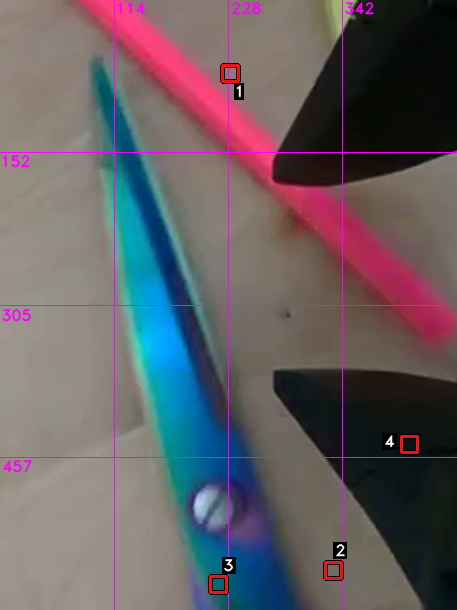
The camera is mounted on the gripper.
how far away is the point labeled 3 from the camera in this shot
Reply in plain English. Looking through the camera, the point labeled 3 is about 10.7 cm away.
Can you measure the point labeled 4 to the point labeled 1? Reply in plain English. A straight line from the point labeled 4 to the point labeled 1 would be 10.0 cm long.
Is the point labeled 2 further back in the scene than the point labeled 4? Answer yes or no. Yes
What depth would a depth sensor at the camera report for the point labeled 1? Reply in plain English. From the viewpoint of this photo, the point labeled 1 is 13.7 cm away.
